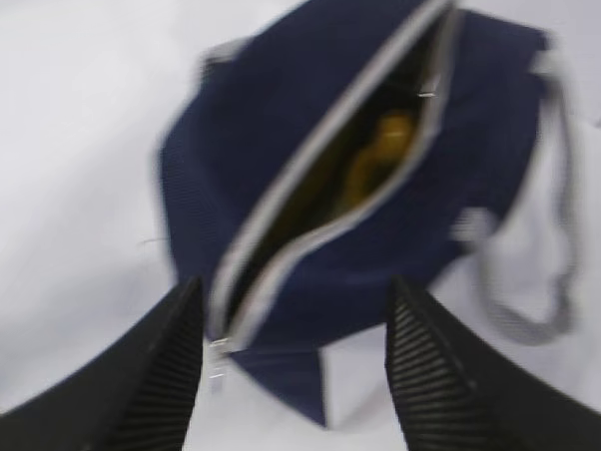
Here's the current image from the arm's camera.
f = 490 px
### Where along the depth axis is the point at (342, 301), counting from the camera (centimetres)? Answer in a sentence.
The point at (342, 301) lies at roughly 22.0 centimetres from the camera.

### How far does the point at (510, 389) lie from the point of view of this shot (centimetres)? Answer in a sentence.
From the viewpoint of this photo, the point at (510, 389) is 7.4 centimetres away.

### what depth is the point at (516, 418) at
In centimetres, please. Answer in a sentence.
The point at (516, 418) lies at roughly 6.6 centimetres from the camera.

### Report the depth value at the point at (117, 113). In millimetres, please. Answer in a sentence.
The point at (117, 113) lies at roughly 481 millimetres from the camera.

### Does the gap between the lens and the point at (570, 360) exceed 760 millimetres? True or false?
false

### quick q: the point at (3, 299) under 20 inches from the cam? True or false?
true

